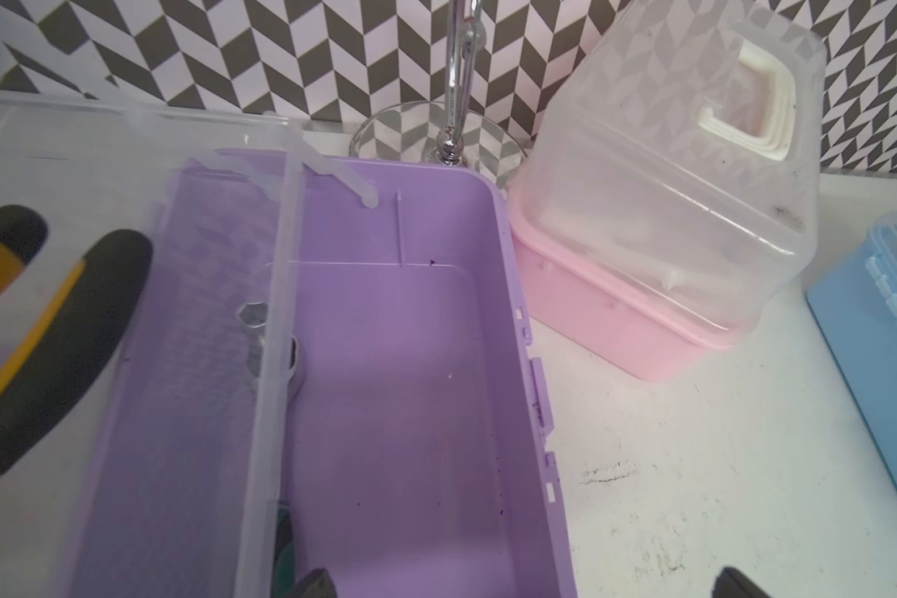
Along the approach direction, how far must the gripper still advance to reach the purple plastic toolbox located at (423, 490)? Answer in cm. Still 9.6 cm.
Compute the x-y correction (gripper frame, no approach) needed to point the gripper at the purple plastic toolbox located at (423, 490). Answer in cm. It's 4.1 cm to the left and 7.2 cm down.
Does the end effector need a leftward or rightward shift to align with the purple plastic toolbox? Left.
